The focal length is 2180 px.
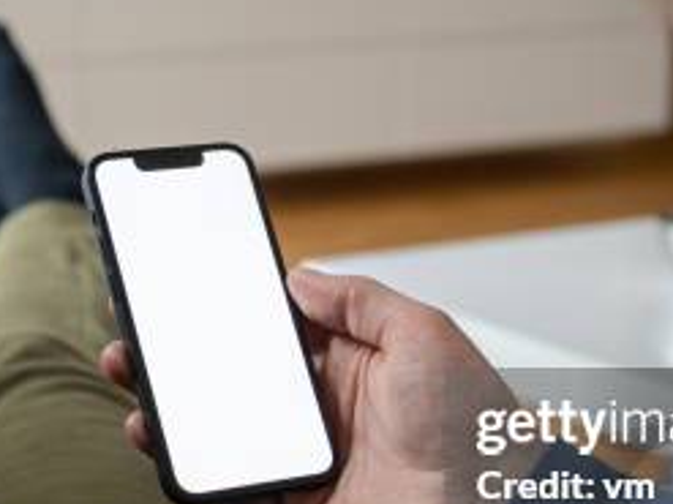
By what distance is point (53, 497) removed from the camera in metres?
0.93

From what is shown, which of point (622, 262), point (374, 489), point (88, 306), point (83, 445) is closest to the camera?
point (374, 489)

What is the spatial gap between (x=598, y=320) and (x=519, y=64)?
252cm

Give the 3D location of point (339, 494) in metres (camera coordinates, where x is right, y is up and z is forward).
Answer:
(0.00, -0.10, 0.86)

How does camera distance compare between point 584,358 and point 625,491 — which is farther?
point 584,358

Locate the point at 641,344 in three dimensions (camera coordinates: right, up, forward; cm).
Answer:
(27, -8, 194)

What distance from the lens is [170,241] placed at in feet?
2.99

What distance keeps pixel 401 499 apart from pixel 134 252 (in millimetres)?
173

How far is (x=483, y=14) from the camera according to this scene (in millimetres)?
4412

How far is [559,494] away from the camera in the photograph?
2.19ft

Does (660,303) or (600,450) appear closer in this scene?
(600,450)

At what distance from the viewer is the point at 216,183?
3.07ft

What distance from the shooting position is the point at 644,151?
492cm

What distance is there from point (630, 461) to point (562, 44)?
12.9 feet

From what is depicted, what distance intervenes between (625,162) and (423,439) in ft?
13.1

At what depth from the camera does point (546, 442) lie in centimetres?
70

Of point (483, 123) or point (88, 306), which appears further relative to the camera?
point (483, 123)

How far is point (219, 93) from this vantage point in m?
4.04

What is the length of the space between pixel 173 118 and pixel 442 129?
0.65 metres

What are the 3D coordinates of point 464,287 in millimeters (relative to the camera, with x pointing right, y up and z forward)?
(118, -33, 2006)

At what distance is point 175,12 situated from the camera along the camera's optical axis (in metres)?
3.98

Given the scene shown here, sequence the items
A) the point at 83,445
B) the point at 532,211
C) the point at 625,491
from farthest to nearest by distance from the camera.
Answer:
1. the point at 532,211
2. the point at 83,445
3. the point at 625,491

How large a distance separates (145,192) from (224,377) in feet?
0.35
